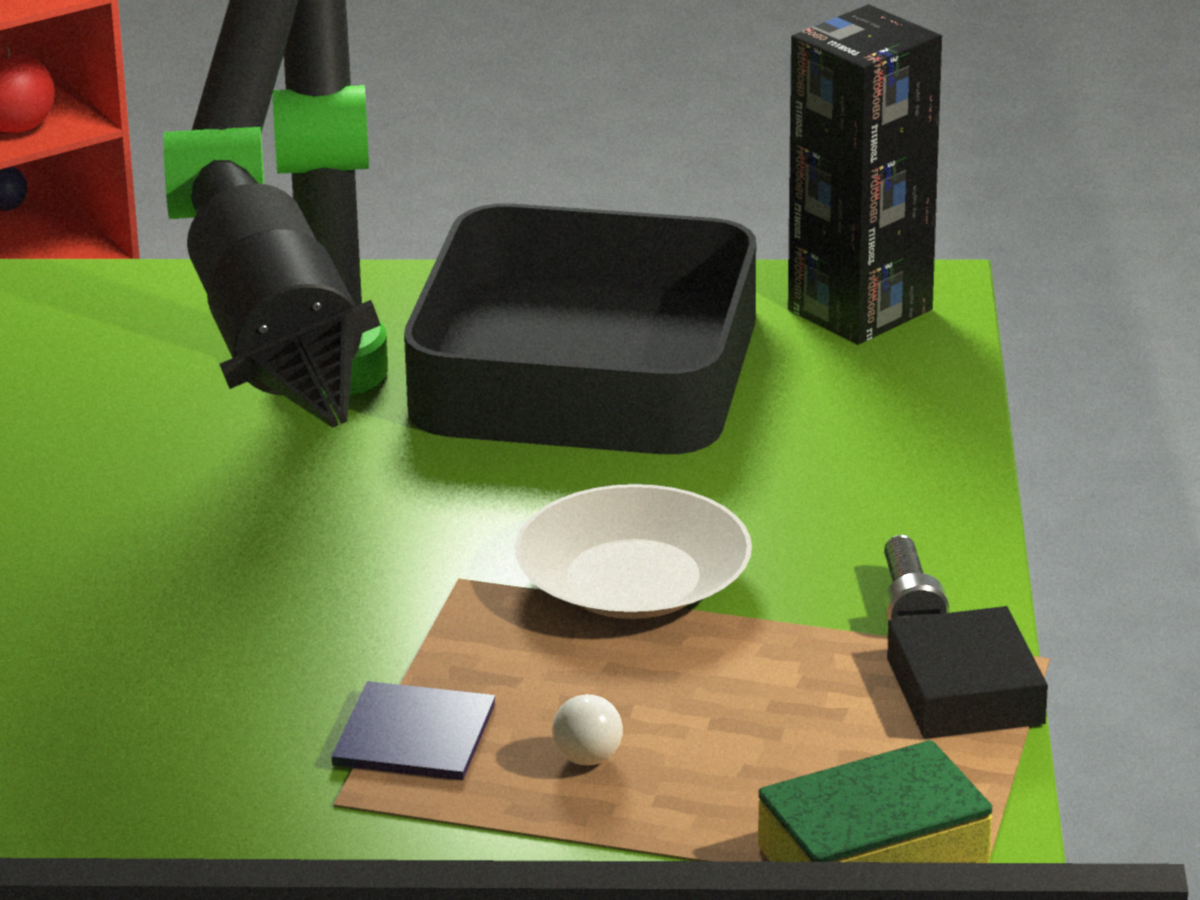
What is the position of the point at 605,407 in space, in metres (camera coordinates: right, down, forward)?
(0.004, -0.028, 2.536)

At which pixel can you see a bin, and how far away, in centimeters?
(582,329), 268.6 centimeters

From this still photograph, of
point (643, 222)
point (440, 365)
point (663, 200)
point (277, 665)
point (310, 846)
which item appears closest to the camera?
point (310, 846)

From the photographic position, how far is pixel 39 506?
2502mm

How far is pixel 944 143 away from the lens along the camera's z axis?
4.340 meters

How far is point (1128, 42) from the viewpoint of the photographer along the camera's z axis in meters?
4.560

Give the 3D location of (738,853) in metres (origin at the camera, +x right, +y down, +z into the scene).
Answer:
(0.077, 0.225, 2.171)

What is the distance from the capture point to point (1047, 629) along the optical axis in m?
3.498

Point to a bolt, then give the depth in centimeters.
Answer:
(910,583), 233.7 centimeters

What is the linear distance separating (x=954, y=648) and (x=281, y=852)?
16.44 inches

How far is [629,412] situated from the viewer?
8.315 feet

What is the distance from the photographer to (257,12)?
2473 millimetres

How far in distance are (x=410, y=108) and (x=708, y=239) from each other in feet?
5.812

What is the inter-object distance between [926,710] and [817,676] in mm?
92

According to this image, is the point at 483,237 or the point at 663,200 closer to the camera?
the point at 483,237

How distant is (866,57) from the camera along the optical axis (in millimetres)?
2571

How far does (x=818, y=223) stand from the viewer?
2.652 metres

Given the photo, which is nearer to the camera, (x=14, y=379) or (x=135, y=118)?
(x=14, y=379)

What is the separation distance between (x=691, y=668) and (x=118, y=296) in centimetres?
62.0
